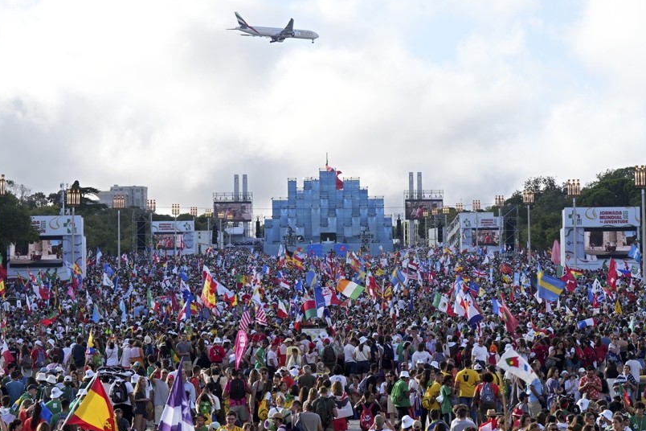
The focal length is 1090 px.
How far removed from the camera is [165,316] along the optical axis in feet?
119

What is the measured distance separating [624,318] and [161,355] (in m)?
15.6

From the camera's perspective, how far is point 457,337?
23.0 meters

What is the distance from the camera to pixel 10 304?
4268 centimetres

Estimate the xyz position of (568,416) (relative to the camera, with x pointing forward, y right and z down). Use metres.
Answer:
(12.75, 2.89, 2.37)

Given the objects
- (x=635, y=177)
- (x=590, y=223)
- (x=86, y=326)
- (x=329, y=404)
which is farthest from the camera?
(x=590, y=223)

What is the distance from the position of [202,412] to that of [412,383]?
131 inches

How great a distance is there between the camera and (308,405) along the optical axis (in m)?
13.9

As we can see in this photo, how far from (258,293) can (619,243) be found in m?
50.3

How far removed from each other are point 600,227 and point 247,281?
109 ft

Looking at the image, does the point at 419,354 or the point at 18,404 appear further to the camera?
the point at 419,354

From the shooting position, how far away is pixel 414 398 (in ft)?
51.6

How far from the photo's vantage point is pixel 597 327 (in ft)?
91.9

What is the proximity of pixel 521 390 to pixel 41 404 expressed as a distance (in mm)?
7639

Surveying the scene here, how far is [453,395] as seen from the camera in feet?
53.0

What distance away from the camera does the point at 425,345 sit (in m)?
21.0

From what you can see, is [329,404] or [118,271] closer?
[329,404]

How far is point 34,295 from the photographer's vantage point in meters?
41.6

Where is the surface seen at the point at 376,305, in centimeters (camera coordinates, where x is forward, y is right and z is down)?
(3680, 181, 306)

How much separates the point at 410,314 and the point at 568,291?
24.2 feet

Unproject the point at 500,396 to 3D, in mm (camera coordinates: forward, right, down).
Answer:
(15532, 2548, 2594)

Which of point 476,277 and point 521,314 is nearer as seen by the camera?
point 521,314

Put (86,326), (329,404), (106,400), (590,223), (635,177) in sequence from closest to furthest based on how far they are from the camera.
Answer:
(106,400)
(329,404)
(86,326)
(635,177)
(590,223)
